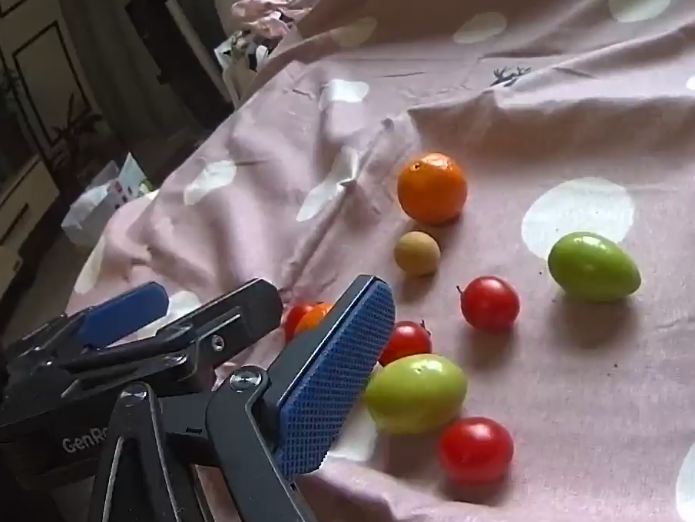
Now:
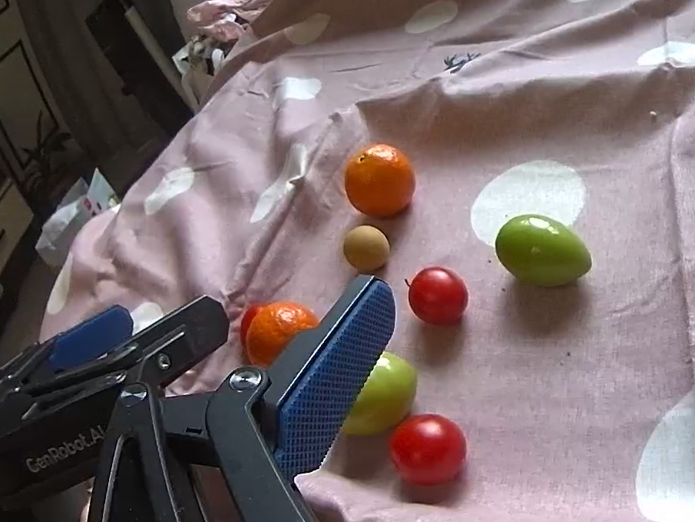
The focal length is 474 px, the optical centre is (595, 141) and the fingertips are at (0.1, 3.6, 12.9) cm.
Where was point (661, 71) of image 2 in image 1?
out of view
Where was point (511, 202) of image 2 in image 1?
[561, 216]
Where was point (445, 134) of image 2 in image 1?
[497, 147]
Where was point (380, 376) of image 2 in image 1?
[430, 378]
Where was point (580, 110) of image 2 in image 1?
[631, 130]
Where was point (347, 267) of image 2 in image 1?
[396, 270]
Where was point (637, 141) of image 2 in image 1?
[685, 163]
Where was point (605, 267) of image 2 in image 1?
[653, 283]
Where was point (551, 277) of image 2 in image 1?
[603, 293]
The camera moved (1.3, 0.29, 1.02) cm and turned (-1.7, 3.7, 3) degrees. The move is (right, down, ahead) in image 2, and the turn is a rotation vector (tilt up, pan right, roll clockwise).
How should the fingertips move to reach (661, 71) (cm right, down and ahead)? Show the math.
Match in image 1: out of view, so can't triangulate
Depth ≈ 31.4 cm
Right of the camera = (x - centre x) * depth / focal length = (661 - 595) * 31.4 / 474 = 4.4 cm
Down from the camera = (y - centre y) * depth / focal length = (71 - 141) * 31.4 / 474 = -4.6 cm
From the fingertips = (right, down, depth) - fingertips = (4.4, -4.6, 31.4) - (0.1, 3.6, 12.9) = (4.3, -8.2, 18.5) cm
Would closing now pinch that exact spot? no
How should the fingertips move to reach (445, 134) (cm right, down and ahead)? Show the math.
Match in image 1: (497, 147)
Lens distortion: too large to triangulate
Depth ≈ 32.2 cm
Right of the camera ≈ -10.6 cm
Down from the camera ≈ -0.5 cm
From the fingertips = (right, down, depth) - fingertips = (-10.6, -0.5, 32.2) - (0.1, 3.6, 12.9) = (-10.7, -4.1, 19.3) cm
Would closing now pinch that exact spot? no
